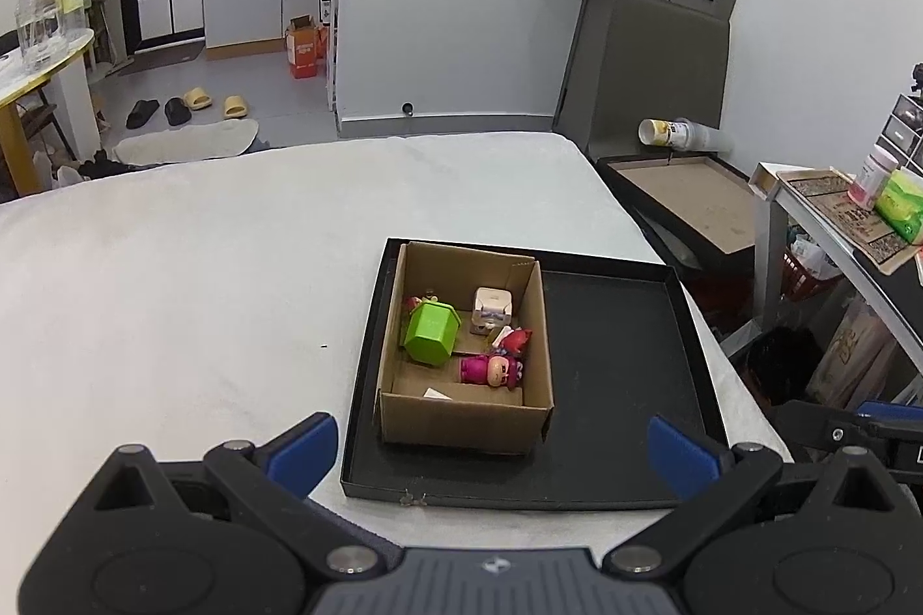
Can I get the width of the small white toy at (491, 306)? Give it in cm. Just about 4.4 centimetres.
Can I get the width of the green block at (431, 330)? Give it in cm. Just about 5.3 centimetres.
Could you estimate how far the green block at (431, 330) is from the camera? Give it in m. 0.503 metres from the camera.
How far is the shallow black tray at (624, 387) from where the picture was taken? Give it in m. Around 0.564 metres.
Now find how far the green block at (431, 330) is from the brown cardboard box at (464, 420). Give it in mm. Best guess: 116 millimetres.
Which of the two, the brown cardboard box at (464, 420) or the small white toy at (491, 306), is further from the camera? The small white toy is deeper.
